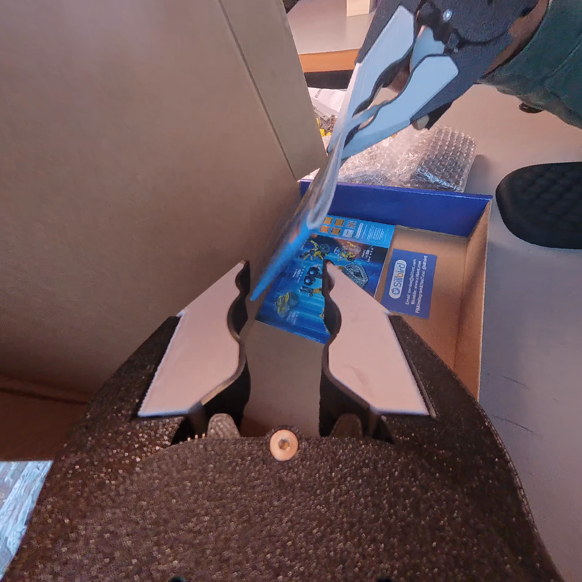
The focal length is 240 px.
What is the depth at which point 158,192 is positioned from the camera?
14.5cm

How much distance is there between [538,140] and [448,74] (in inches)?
12.22

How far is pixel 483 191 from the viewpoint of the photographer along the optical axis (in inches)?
13.19

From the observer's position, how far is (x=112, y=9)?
123 millimetres

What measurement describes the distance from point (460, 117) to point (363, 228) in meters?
0.292

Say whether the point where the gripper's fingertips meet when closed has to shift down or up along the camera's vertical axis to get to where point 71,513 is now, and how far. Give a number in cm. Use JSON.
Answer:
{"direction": "down", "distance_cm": 5.6}

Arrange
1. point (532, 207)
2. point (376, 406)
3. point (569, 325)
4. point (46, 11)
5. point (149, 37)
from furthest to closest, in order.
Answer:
point (532, 207) → point (569, 325) → point (149, 37) → point (46, 11) → point (376, 406)

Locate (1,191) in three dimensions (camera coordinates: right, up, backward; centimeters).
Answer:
(-10.6, 3.7, -9.0)

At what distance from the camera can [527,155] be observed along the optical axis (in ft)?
1.147

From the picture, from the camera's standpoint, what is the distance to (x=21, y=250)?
0.096 meters

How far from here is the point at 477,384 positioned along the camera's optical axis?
18.4cm

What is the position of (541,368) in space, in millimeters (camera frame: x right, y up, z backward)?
(233, -72, -227)

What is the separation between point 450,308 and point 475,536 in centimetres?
27.0

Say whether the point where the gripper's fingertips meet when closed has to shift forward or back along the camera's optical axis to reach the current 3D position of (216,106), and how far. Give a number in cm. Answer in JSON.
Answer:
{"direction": "forward", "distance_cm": 3.5}

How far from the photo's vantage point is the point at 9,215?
0.092 meters

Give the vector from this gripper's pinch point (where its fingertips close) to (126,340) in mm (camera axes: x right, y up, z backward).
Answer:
(-88, -41, 23)

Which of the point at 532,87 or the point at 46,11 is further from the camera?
the point at 532,87

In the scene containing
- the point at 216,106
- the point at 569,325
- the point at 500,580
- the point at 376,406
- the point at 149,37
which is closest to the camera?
the point at 500,580

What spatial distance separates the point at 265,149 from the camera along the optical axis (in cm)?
25.0

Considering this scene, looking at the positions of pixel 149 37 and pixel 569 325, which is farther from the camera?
pixel 569 325

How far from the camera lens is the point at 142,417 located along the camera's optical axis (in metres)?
0.061

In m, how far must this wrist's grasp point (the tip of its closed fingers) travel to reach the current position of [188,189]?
0.088

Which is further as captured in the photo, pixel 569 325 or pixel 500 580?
pixel 569 325

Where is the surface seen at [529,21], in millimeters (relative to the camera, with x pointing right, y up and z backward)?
(195, 220, -200)

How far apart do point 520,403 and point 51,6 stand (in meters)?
0.393

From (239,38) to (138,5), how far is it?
0.098m

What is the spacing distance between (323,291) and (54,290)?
0.410 ft
